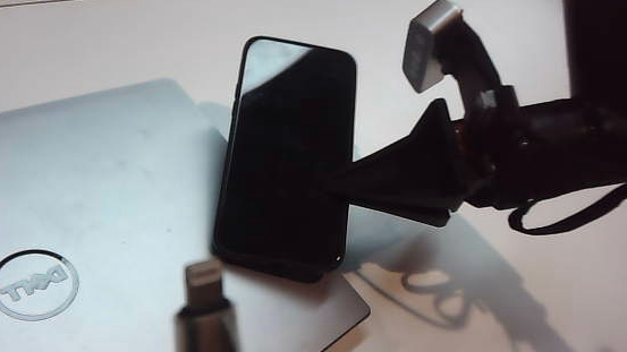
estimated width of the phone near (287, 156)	77 millimeters
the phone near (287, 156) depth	330 millimeters
